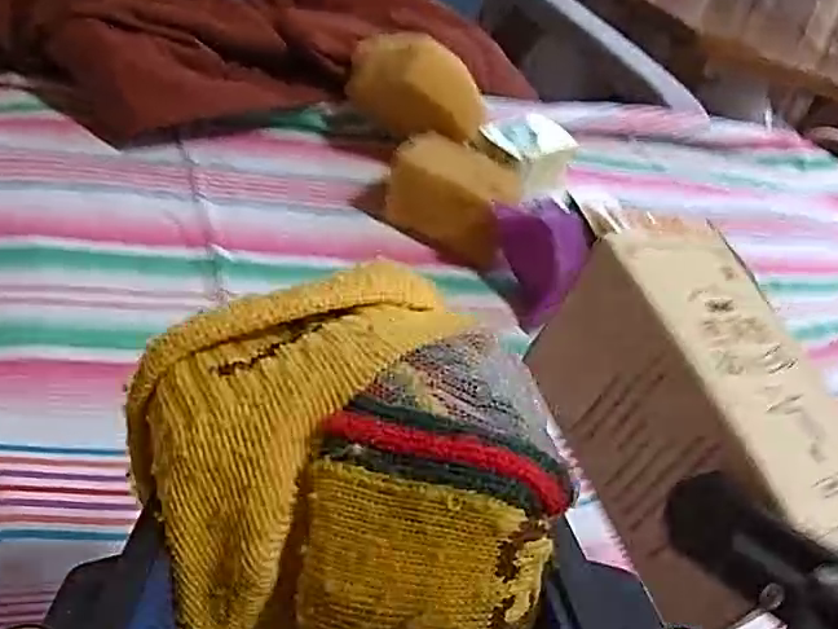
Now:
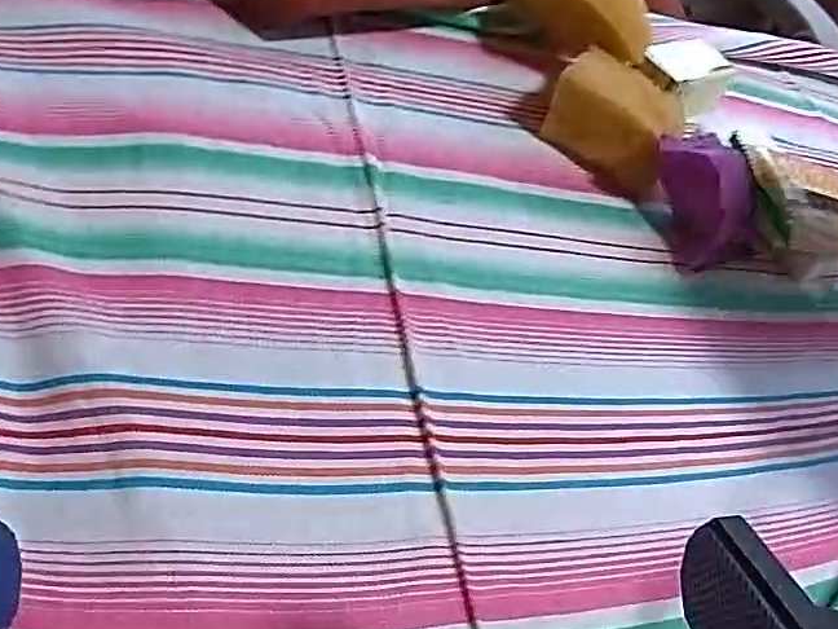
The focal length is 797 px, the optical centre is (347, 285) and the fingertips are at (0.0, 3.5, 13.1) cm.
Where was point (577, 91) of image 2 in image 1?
[409, 170]
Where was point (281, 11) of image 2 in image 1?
[133, 122]
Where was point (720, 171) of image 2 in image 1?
[555, 231]
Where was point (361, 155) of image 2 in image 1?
[209, 247]
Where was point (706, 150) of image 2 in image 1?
[541, 214]
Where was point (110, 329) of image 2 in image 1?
out of view
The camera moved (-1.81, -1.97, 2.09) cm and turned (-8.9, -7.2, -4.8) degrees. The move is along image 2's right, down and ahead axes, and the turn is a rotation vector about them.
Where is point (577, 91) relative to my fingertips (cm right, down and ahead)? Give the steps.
Same point in image 1: (409, 170)
Lens distortion: too large to triangulate
Estimated depth ≈ 33.5 cm
Right of the camera ≈ 10.2 cm
Down from the camera ≈ -8.6 cm
Offset = (right, down, depth) - fingertips = (10.2, -8.6, 33.5) - (0.0, 3.5, 13.1) = (10.2, -12.1, 20.4) cm
Between the fingers? no
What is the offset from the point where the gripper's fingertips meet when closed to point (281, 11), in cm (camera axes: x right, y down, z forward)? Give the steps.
Same point in image 1: (133, 122)
Lens distortion: too large to triangulate
Estimated depth ≈ 33.9 cm
Right of the camera ≈ -3.0 cm
Down from the camera ≈ -12.2 cm
Offset = (right, down, depth) - fingertips = (-3.0, -12.2, 33.9) - (0.0, 3.5, 13.1) = (-3.0, -15.7, 20.8) cm
Between the fingers? no
